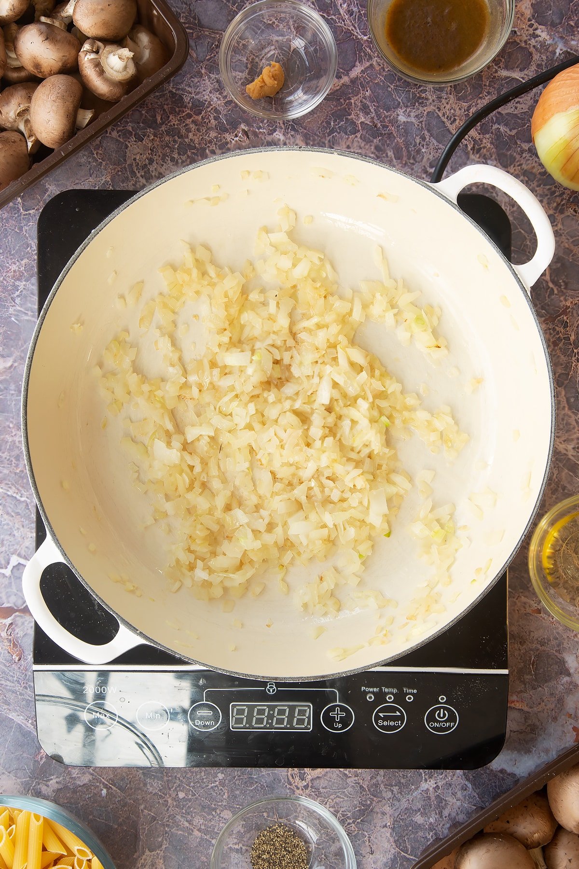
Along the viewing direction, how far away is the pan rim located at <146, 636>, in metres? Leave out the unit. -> 0.439
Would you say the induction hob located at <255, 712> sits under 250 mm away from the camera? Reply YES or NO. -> NO.
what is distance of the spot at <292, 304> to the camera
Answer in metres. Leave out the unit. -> 0.482
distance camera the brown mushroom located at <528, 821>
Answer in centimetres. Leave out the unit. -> 48.1
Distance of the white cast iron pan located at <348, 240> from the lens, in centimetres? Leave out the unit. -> 49.3
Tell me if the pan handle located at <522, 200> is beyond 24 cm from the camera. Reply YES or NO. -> YES.
